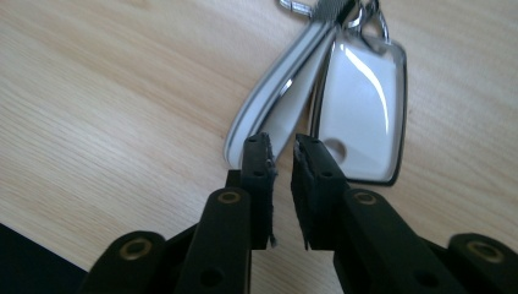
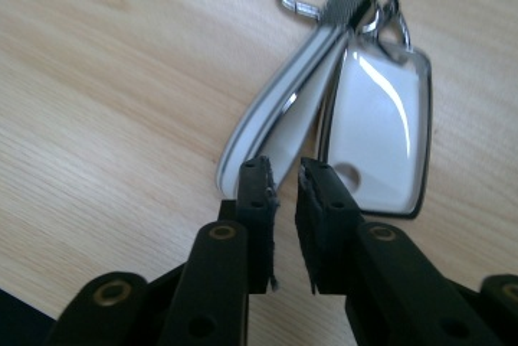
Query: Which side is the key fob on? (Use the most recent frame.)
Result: Right
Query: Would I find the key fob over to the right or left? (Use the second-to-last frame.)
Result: Right
